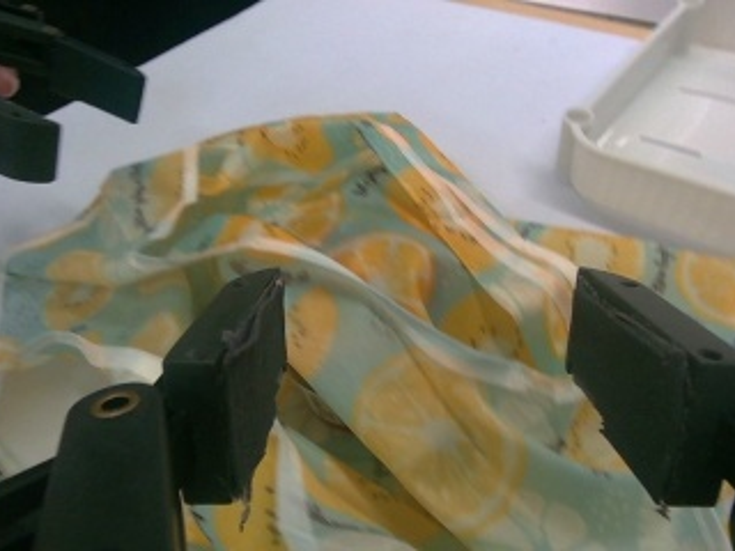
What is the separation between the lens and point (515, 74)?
0.370m

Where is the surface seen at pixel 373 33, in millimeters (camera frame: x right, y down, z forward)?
(6, -215, 441)

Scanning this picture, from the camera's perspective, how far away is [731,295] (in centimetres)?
20.1

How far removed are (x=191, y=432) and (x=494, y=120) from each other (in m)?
0.316

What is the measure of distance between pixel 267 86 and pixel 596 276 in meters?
0.371

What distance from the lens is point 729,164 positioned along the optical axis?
0.274 metres

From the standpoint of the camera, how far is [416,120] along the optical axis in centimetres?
34.8

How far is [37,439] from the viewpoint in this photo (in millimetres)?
212

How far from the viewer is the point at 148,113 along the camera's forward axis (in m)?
0.403

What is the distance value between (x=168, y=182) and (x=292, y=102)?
0.177m

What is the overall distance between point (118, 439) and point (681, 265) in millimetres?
230

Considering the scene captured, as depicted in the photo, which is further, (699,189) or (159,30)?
(159,30)

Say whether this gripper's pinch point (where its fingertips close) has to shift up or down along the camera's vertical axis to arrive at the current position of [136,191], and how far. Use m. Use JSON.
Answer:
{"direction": "up", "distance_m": 0.046}

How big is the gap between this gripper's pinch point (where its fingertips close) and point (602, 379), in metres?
0.040

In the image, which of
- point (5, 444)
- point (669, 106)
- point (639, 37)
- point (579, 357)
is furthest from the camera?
point (639, 37)

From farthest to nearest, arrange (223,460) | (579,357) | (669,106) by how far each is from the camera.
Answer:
(669,106), (579,357), (223,460)

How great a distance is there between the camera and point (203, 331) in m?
0.076

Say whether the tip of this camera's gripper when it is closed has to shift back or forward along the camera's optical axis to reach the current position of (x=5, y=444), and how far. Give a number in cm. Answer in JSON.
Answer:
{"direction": "forward", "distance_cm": 10.0}

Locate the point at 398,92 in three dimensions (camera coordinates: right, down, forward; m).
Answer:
(0.024, -0.137, 0.374)

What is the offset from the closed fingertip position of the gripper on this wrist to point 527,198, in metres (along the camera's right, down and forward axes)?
(0.079, -0.051, 0.172)

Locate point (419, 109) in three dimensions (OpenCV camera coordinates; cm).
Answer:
(3.7, -11.9, 35.6)

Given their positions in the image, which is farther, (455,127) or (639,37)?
(639,37)

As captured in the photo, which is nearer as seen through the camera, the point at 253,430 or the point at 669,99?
the point at 253,430

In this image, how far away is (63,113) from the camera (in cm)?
42.1

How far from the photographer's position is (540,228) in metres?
0.246

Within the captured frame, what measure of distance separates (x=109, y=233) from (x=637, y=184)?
0.255 m
